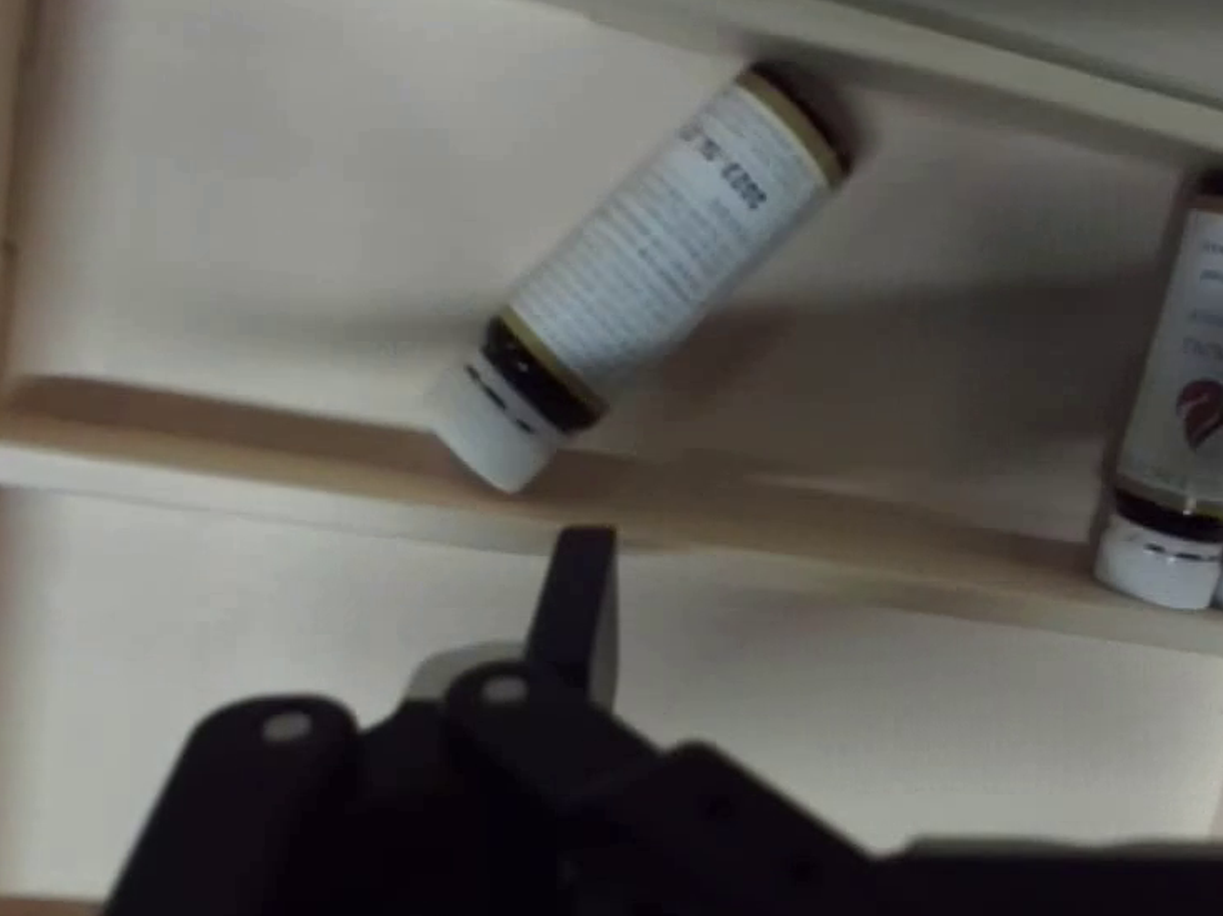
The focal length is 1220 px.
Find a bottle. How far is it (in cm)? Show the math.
Position in the image: (697, 215)
Endpoints: (455, 452), (808, 110)
Apparent span = √((808 - 455)² + (452 - 110)²) = 492 px
Real span ≈ 7.9 cm
Depth = focal length × real span / apparent span = 1220 × 7.9 / 492 = 19.6 cm
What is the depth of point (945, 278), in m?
0.22
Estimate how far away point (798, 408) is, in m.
0.22
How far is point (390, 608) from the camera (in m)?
0.21
